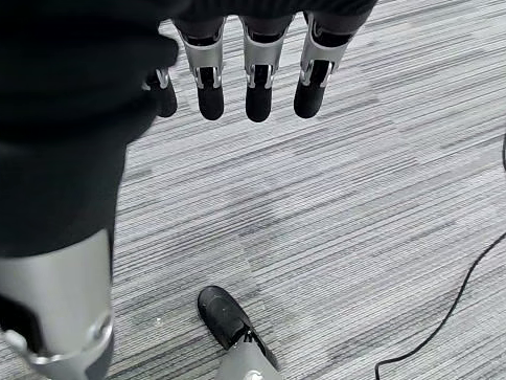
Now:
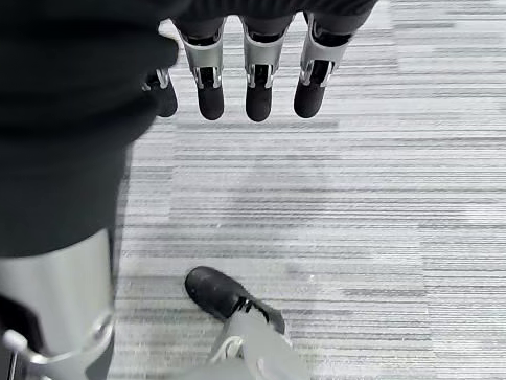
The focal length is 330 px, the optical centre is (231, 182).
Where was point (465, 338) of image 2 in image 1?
[300, 318]
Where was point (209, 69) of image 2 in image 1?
on the gripper
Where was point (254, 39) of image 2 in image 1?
on the gripper
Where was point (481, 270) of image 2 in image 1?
[296, 254]
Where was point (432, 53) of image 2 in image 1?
hidden
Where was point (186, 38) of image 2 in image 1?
on the gripper
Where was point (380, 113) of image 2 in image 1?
[183, 150]
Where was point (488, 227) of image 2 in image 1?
[292, 216]
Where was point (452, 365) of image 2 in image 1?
[297, 348]
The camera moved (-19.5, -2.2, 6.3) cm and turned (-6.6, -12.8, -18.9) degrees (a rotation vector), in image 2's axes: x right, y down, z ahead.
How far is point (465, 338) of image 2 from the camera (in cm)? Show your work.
Match in image 1: (300, 318)
Lens distortion: small
Corrected for the turn = (300, 318) rotated by (6.6, 12.8, 18.9) degrees = (332, 309)
Disparity in x = 332 - 465 = -133 px
Pixels from centre = 332 - 231 = 101 px
Depth = (focal length · move right - pixels from centre · move ahead) / disparity = (330 · (-19.5) - 101 · 6.3) / (-133) = (-6435 - 636.3) / (-133) = -7071.3 / (-133) = 53.2 cm
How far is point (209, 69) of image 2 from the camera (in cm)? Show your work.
Match in image 1: it moves with the camera, so can't triangulate
Depth by eye ≈ 16.0 cm
